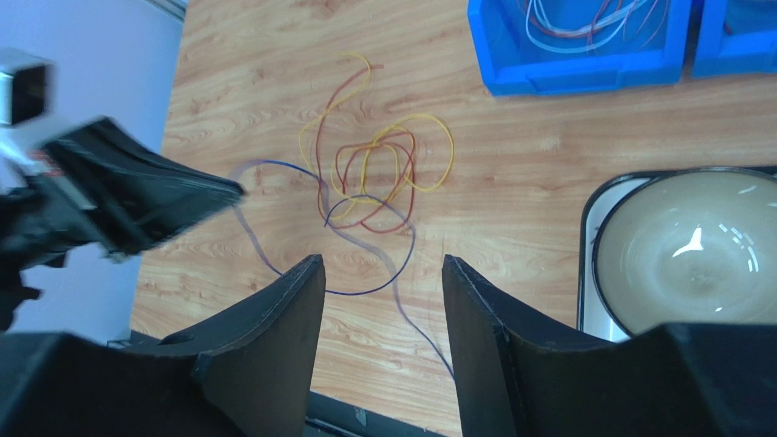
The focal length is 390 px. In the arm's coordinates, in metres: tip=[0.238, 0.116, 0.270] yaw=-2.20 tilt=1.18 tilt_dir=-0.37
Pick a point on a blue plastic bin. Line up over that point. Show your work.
Blue plastic bin: at (522, 70)
Going straight down, the gripper lands at: (534, 287)
Error right in the picture ≈ 0.020 m, ignoring height (the point only appears left of the landing spot because of the viewpoint)
Error up in the picture ≈ 0.189 m
Picture right, in the arm's axes = (cos(yaw), sin(yaw)) = (cos(-2.20), sin(-2.20)) = (-0.589, -0.808)
Picture up, in the arm's axes = (-sin(yaw), cos(yaw)) = (0.808, -0.589)
Move = error right × picture right + error up × picture up = 0.020 × (-0.589, -0.808) + 0.189 × (0.808, -0.589) = (0.141, -0.127) m
Goal = tip + move = (0.238, 0.116) + (0.141, -0.127) = (0.379, -0.011) m
Length of the move = √(0.141² + (-0.127)²) = 0.190 m
Lined up before the move (within 0.02 m)? 0.190 ≥ 0.02, so no
